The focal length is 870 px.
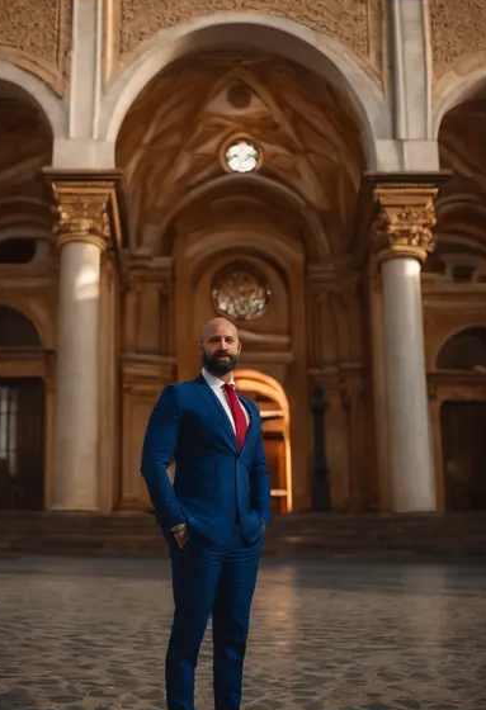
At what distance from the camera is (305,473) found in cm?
2082

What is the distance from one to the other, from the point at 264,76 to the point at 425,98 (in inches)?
191

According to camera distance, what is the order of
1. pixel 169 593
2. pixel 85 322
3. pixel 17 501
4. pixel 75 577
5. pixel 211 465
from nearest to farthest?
pixel 211 465
pixel 169 593
pixel 75 577
pixel 85 322
pixel 17 501

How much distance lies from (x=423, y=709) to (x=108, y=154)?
13.2 meters

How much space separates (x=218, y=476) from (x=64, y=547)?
9886mm

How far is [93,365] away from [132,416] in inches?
250

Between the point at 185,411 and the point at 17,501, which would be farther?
the point at 17,501

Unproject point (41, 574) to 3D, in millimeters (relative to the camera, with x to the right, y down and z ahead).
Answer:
(-1951, 2129, 8345)

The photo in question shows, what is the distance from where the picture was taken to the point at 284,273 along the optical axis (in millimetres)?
22503

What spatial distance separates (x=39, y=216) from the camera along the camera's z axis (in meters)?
20.9

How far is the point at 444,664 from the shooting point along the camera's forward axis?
3662mm

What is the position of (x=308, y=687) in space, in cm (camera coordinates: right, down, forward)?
(24, 122, 318)

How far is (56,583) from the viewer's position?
24.2 ft

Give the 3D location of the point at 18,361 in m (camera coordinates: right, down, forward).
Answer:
(-5.13, 0.16, 19.64)

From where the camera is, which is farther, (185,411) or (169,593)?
(169,593)

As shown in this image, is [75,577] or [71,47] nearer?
[75,577]

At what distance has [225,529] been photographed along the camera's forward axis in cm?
234

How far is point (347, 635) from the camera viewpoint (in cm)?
454

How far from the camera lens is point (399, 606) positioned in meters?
5.87

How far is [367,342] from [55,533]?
10.6m

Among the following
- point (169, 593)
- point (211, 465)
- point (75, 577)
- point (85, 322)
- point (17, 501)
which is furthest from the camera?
point (17, 501)

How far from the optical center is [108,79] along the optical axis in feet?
50.0

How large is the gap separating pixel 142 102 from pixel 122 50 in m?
2.88
